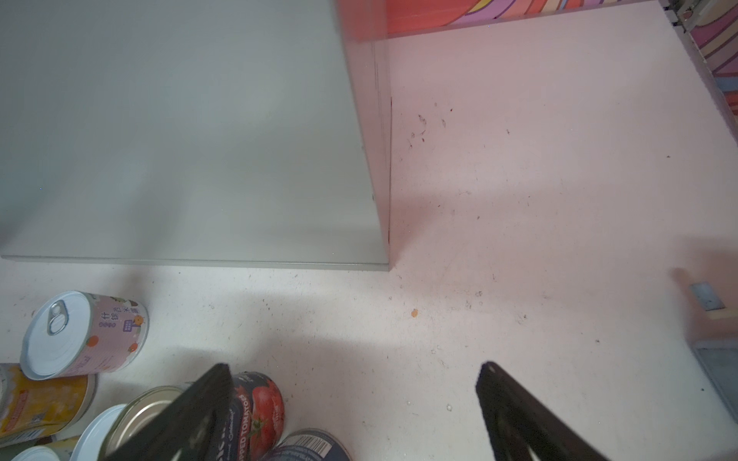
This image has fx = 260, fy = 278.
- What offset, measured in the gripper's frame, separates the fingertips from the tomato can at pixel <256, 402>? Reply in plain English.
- The fingertips need to go 77 millimeters left, 123 millimeters down and 66 millimeters forward.
